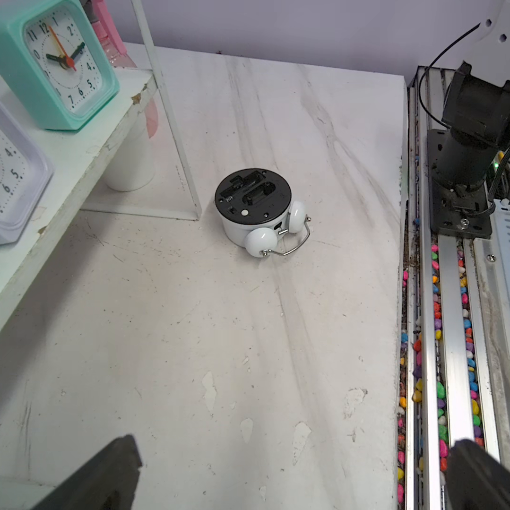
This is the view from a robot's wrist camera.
Compared with the fingertips, the mint-green clock near (x=35, y=37) sits off to the side by 15.6cm to the left.
The vertical component of the mint-green clock near (x=35, y=37)'s offset from the gripper axis, in the wrist image, is 12.2cm up.
Only counting the approach direction, the mint-green clock near (x=35, y=37) is forward of the fingertip plane by 16.7cm.
